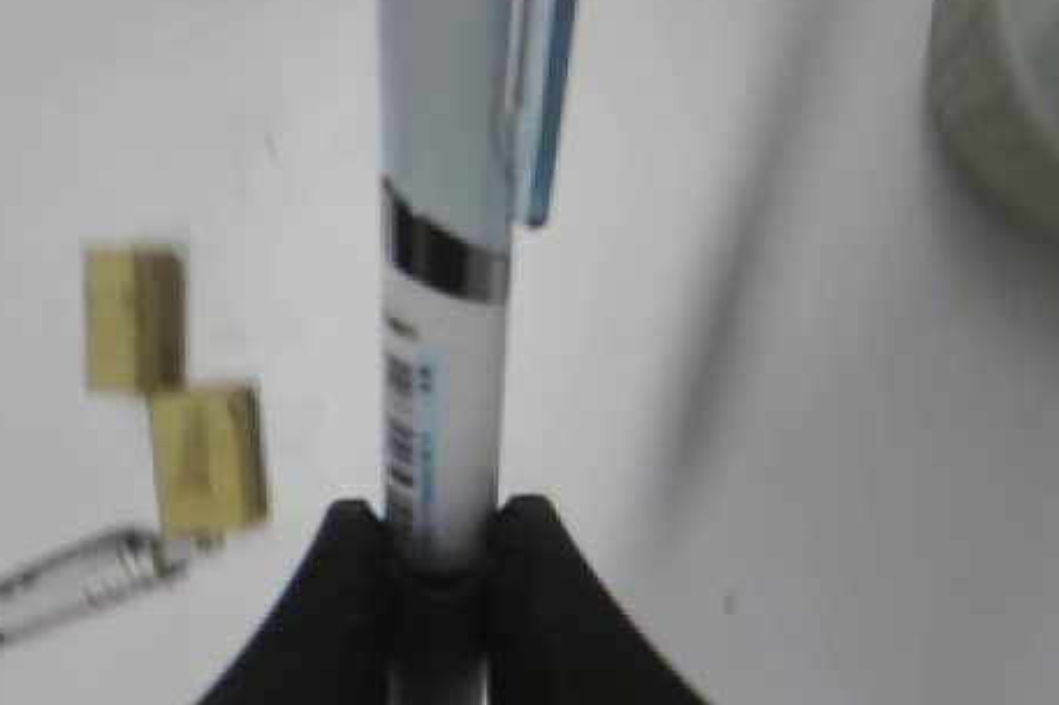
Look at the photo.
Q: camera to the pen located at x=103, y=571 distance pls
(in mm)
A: Roughly 265 millimetres.
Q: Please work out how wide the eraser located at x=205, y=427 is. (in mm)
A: Roughly 24 millimetres.
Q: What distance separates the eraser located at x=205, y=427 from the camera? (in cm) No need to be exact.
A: Roughly 25 centimetres.
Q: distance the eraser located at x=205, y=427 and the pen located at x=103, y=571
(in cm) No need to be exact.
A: Roughly 4 centimetres.
